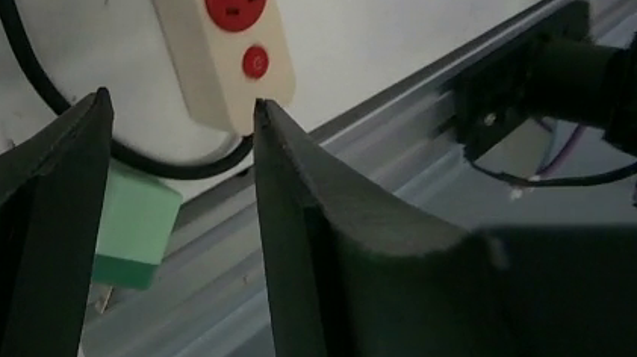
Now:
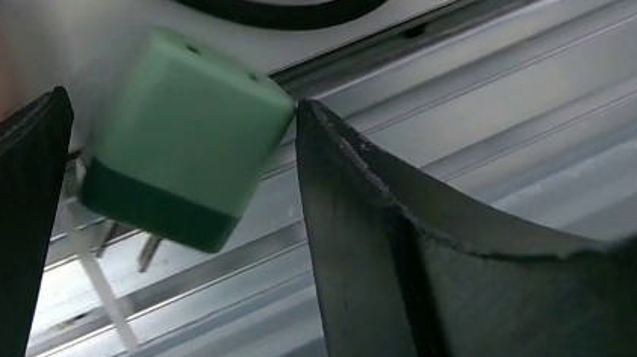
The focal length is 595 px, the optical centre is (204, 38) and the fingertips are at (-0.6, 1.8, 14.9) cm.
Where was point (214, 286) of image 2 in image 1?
[142, 347]
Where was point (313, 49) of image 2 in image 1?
[198, 190]
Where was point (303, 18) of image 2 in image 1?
[200, 174]
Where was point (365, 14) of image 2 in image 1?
[229, 169]
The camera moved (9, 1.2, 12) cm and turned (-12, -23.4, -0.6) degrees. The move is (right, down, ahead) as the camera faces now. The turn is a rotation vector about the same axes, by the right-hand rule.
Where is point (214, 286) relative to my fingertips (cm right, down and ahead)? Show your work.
In image 1: (142, 347)
Lens distortion: small
With the camera's turn undone = (142, 347) rotated by (12, 23.4, 0.6) degrees = (384, 211)
Disparity in x = 384 − 214 = 170 px
Pixels from centre = 384 − 204 = 180 px
Depth = (focal length × move right − pixels from centre × move ahead) / disparity = (595 × 9 − 180 × 12) / 170 = (5355 − 2160) / 170 = 3195 / 170 = 18.8 cm
Right of the camera = (x − centre x) × depth / focal length = (214 − 204) × 18.8 / 595 = 0.3 cm
Down from the camera = (y − centre y) × depth / focal length = (286 − 38) × 18.8 / 595 = 7.8 cm
From the fingertips = (right, down, depth) − fingertips = (0.3, 7.8, 18.8) − (-0.6, 1.8, 14.9) = (0.9, 6.0, 3.9) cm
Would the fingertips close on that exact spot? no
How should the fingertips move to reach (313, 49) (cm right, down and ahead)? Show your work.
In image 1: (198, 190)
Lens distortion: small
With the camera's turn undone = (198, 190) rotated by (12, 23.4, 0.6) degrees = (450, 69)
Disparity in x = 450 − 313 = 137 px
Pixels from centre = 450 − 204 = 246 px
Depth = (focal length × move right − pixels from centre × move ahead) / disparity = (595 × 9 − 246 × 12) / 137 = (5355 − 2952) / 137 = 2403 / 137 = 17.5 cm
Right of the camera = (x − centre x) × depth / focal length = (313 − 204) × 17.5 / 595 = 3.2 cm
Down from the camera = (y − centre y) × depth / focal length = (49 − 38) × 17.5 / 595 = 0.3 cm
From the fingertips = (right, down, depth) − fingertips = (3.2, 0.3, 17.5) − (-0.6, 1.8, 14.9) = (3.8, -1.5, 2.6) cm
Would the fingertips close on that exact spot? no
